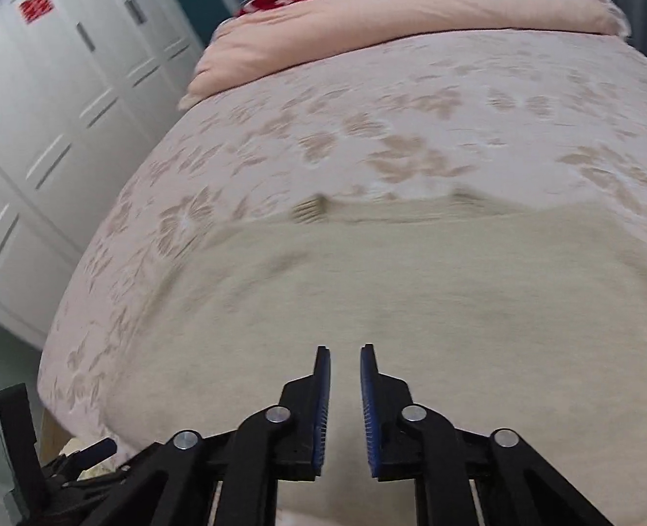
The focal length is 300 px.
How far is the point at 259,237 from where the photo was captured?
31.6 centimetres

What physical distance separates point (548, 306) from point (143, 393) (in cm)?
36.2

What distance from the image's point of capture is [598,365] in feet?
0.427

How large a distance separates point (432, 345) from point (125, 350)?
316mm

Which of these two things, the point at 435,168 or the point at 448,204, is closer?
the point at 448,204

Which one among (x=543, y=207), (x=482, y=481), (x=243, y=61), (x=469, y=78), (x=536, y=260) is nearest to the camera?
(x=482, y=481)

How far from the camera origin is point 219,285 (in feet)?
0.948

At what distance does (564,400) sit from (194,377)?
0.948 feet

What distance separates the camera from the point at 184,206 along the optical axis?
0.466 metres

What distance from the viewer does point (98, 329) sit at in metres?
0.365

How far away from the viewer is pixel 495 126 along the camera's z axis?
0.326 m

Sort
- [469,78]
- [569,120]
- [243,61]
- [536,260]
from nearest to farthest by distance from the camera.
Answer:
[536,260], [569,120], [469,78], [243,61]

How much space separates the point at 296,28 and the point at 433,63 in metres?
0.479

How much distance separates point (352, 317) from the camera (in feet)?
0.747

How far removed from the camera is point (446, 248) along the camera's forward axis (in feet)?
0.768

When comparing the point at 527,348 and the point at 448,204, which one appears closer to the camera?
the point at 527,348

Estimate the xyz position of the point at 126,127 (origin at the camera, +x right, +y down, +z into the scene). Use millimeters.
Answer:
(-1050, -729, 1224)

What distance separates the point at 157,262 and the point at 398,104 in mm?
443

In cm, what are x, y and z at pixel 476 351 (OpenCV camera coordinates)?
(10.2, 5.9, 17.8)

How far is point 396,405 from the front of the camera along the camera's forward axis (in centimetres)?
8.2

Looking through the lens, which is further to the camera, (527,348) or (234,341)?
(234,341)

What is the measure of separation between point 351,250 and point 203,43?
91.18 inches

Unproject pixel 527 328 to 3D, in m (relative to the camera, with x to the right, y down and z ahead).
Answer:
(0.141, 0.044, 0.171)
